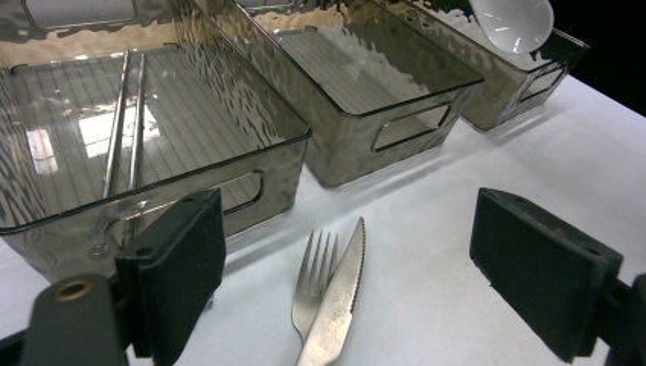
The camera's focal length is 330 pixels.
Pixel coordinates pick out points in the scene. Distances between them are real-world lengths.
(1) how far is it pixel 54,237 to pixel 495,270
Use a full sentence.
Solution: The 3D distance between pixel 54,237 and pixel 495,270 comes to 16.9 centimeters.
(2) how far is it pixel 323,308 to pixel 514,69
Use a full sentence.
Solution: The 3D distance between pixel 323,308 and pixel 514,69 comes to 28.1 centimeters.
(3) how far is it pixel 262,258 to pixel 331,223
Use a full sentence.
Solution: The 3D distance between pixel 262,258 and pixel 331,223 comes to 5.8 centimeters.
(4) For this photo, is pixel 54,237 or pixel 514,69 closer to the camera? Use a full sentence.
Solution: Between pixel 54,237 and pixel 514,69, the lens is nearest to pixel 54,237.
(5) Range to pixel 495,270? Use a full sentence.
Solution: Looking through the camera, pixel 495,270 is about 8.7 centimeters away.
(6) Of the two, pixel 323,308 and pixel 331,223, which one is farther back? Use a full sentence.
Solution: Of pixel 323,308 and pixel 331,223, the more distant from the viewpoint is pixel 331,223.
